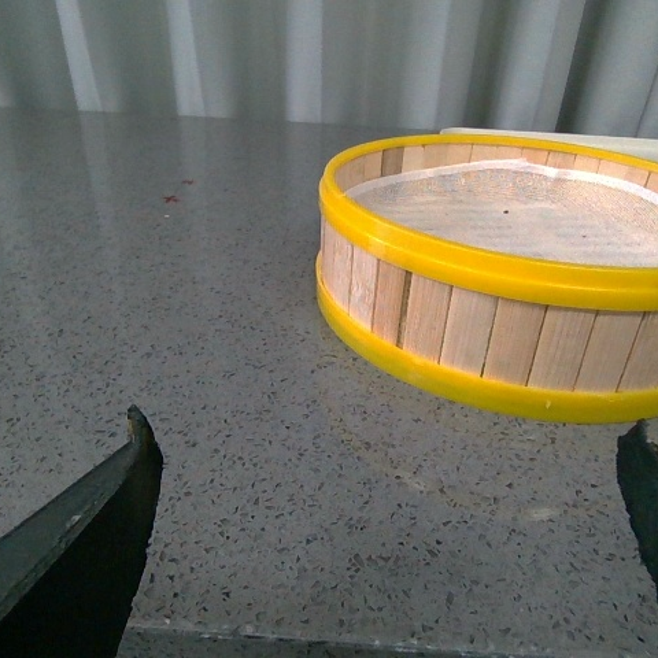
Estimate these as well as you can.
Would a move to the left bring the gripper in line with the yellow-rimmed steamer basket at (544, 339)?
no

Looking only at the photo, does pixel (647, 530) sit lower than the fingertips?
yes

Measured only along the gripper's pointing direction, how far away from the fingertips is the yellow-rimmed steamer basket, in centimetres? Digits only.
10

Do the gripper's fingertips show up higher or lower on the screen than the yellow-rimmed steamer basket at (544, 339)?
lower

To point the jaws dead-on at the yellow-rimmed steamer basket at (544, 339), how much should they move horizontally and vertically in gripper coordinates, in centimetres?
7 right; 3 down

